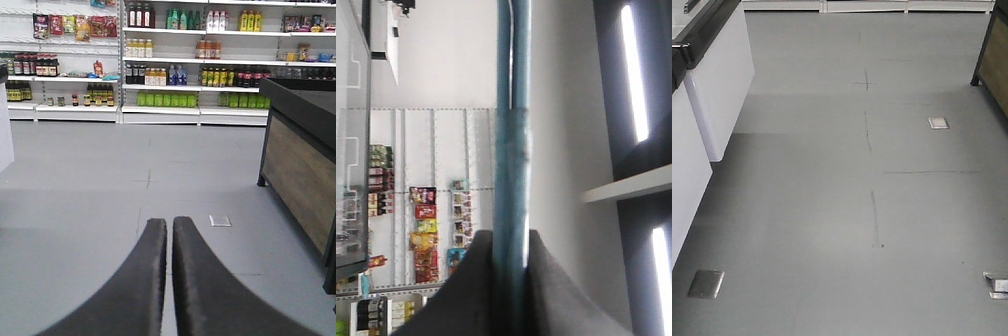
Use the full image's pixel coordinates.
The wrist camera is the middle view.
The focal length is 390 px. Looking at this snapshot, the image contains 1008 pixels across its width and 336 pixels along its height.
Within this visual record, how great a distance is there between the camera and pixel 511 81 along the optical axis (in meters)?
0.108

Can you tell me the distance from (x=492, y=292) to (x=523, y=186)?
0.094 feet

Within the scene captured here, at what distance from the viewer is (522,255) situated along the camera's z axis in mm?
106

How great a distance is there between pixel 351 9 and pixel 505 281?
1.485 meters

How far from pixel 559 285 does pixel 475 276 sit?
0.019 m

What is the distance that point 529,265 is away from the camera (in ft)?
0.325

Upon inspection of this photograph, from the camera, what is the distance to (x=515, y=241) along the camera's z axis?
105 mm

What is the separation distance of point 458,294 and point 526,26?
0.239 ft

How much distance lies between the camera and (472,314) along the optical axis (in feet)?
0.245

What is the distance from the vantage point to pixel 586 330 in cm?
7.0

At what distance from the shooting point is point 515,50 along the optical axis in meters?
0.107

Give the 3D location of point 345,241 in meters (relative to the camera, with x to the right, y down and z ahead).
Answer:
(-0.490, 0.228, 1.237)

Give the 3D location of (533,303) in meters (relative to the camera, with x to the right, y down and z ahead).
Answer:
(0.007, 0.030, 0.088)

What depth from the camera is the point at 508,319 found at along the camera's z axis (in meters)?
0.099

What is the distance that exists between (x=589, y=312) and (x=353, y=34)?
5.124 feet

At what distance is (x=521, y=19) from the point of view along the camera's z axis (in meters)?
0.106

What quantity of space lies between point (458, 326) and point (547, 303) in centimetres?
2.1

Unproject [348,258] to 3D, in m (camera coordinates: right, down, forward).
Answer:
(-0.489, 0.287, 1.261)
